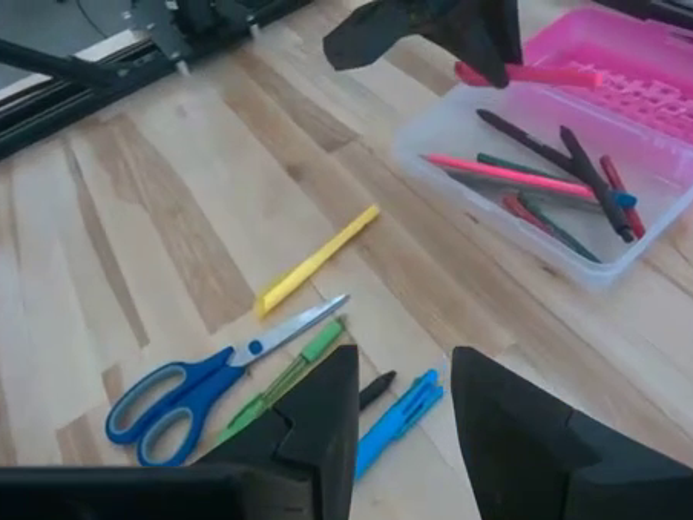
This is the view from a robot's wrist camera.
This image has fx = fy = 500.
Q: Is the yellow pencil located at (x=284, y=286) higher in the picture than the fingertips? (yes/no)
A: Yes.
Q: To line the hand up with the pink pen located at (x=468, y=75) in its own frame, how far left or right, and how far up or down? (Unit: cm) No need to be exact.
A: The in-plane displacement from the gripper axis to the pink pen located at (x=468, y=75) amounts to 7 centimeters to the right and 7 centimeters up.
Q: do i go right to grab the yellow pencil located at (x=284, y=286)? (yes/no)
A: no
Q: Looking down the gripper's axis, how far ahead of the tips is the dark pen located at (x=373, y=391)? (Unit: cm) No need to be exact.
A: 19 centimeters more.
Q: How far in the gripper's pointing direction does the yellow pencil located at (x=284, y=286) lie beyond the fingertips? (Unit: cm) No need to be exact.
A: 28 centimeters forward.
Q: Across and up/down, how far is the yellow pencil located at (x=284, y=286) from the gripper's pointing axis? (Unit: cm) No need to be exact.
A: It's 7 centimeters to the left and 9 centimeters down in the gripper's frame.
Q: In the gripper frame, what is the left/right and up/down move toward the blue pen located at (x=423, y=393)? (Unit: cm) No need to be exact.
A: Aligning the claw with the blue pen located at (x=423, y=393) in the gripper's frame takes 3 centimeters to the right and 13 centimeters down.
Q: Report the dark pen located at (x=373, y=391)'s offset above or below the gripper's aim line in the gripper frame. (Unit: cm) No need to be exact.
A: The TCP, moving up or down in the gripper's frame to center on the dark pen located at (x=373, y=391), needs to go 13 centimeters down.
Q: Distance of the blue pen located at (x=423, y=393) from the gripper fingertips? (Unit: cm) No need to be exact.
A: I'd put it at 22 centimeters.
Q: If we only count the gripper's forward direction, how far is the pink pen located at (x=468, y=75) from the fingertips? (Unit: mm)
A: 278 millimeters or so.
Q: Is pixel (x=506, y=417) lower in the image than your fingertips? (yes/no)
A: Yes.
